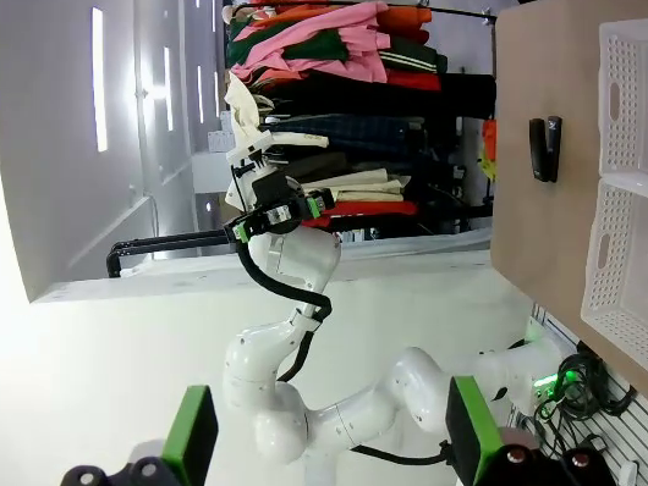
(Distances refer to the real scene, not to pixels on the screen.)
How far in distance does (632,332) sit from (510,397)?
477 millimetres

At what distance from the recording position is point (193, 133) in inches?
211.01

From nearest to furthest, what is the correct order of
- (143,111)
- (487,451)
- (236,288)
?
(487,451) < (236,288) < (143,111)

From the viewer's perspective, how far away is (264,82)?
175.7cm

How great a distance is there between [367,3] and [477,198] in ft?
5.25

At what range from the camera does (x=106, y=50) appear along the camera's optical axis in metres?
2.69

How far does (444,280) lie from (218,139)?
461.4 cm

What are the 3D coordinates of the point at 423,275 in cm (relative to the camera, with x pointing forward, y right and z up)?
(154.3, 35.3, -11.3)

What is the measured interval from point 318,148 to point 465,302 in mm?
872

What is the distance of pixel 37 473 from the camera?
69.05 inches

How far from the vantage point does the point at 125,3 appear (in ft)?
9.76

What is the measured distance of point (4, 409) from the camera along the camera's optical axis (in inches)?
65.19

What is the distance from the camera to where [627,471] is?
0.63 metres

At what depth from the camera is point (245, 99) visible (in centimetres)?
180.0

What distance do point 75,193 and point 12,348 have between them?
0.98 meters

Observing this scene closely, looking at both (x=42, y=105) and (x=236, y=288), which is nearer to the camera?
(x=236, y=288)

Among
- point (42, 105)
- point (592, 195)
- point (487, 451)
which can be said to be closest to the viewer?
point (487, 451)

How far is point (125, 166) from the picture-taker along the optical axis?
3.07 m

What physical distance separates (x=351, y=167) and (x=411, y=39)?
0.62 meters

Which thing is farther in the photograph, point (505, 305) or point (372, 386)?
point (505, 305)

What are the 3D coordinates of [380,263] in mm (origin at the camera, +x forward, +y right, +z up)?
(1599, 206, -72)

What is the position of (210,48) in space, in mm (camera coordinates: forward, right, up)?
(5867, -1629, 2827)

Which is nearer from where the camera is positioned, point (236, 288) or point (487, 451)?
point (487, 451)
